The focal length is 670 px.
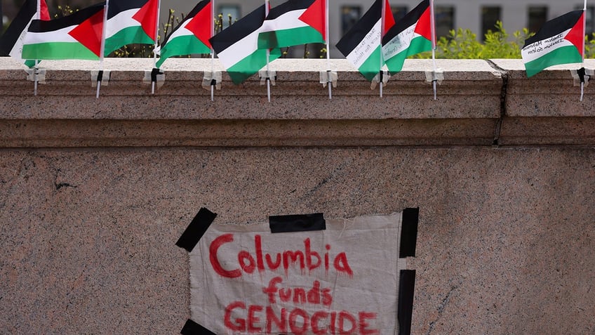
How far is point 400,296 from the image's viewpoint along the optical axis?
10.5 ft

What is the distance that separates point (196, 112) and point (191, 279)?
2.60 feet

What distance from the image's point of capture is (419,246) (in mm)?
3199

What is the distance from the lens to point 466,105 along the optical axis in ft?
9.94

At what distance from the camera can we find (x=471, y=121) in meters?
3.10

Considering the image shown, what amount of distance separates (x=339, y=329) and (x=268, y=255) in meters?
0.50

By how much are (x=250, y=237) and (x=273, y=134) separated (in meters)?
0.50

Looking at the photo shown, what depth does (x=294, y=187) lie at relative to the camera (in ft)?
10.2

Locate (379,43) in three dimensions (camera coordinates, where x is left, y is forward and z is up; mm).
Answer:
(-359, 2936, 546)

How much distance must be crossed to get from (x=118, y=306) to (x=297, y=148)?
3.69ft

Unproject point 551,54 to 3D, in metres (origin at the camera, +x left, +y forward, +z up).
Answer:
(-1.12, 2.95, 0.50)

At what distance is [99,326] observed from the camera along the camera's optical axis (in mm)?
3156

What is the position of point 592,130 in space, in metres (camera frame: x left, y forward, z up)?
(-1.40, 3.18, 0.18)

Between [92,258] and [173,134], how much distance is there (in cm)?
69

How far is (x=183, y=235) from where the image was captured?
310 centimetres

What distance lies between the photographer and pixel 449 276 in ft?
10.6

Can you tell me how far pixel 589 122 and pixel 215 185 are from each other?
178 centimetres

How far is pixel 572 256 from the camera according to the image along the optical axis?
10.6 ft
